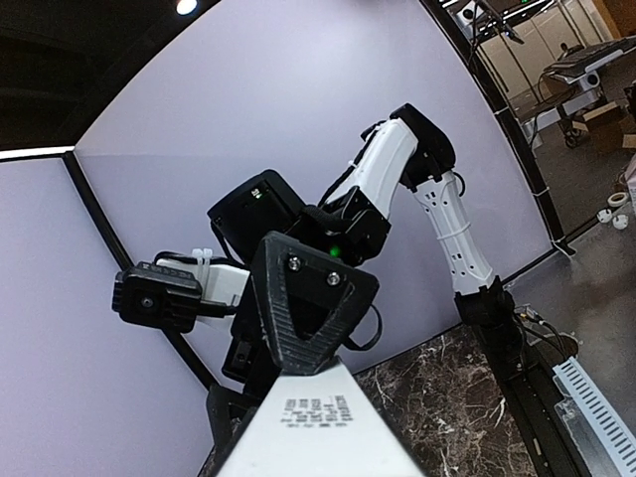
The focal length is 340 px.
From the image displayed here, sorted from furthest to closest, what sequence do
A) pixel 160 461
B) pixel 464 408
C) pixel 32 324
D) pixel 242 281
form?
1. pixel 160 461
2. pixel 32 324
3. pixel 464 408
4. pixel 242 281

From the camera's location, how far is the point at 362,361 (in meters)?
0.837

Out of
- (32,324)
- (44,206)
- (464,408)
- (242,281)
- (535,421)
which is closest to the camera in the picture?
(242,281)

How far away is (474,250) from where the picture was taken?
1.599 ft

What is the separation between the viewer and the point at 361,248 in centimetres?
30.6

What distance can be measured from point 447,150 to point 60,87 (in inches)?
127.09

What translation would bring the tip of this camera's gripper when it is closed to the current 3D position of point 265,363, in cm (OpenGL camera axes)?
(-3.2, -3.0, -12.9)

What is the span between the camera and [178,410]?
78.9 centimetres

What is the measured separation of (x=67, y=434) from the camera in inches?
19.17

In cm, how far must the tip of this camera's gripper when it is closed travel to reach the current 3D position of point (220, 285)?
14.4

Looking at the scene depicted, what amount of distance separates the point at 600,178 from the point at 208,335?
316.0 cm

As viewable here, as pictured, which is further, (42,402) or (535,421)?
(42,402)

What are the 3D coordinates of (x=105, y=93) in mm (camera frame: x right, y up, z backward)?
(-1898, 1356, -2582)

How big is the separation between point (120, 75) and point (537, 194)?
3.235m

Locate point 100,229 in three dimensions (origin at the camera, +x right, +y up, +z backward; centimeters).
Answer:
(-60.9, 3.1, -86.6)

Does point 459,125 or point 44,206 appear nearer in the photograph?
point 459,125

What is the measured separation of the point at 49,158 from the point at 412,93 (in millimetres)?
999

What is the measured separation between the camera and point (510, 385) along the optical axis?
1.468 feet

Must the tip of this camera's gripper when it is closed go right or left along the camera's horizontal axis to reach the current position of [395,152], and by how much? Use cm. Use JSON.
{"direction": "right", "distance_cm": 10.5}

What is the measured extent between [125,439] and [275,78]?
0.888 metres

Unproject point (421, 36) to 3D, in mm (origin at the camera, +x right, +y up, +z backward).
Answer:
(242, 440, -621)

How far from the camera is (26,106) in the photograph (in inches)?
82.21

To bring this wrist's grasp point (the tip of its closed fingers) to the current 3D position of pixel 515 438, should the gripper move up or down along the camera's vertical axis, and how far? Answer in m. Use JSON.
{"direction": "down", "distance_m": 0.219}

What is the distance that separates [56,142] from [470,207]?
3.533 meters

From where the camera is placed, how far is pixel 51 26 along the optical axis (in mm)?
1695

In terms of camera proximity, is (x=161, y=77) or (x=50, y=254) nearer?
(x=50, y=254)

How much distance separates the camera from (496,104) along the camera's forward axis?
61.3 centimetres
